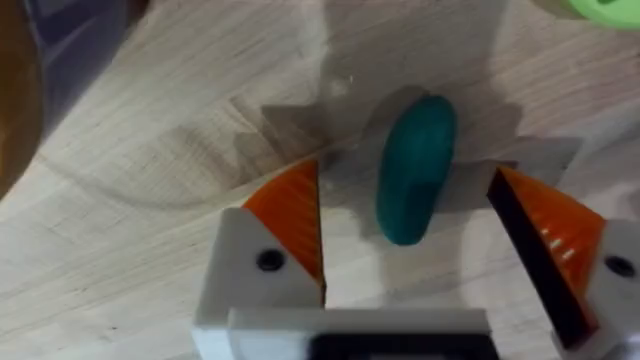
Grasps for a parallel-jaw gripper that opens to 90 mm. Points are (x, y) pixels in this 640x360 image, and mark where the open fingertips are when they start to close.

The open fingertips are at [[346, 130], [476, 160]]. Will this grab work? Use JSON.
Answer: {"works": true}

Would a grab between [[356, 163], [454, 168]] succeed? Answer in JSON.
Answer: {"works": true}

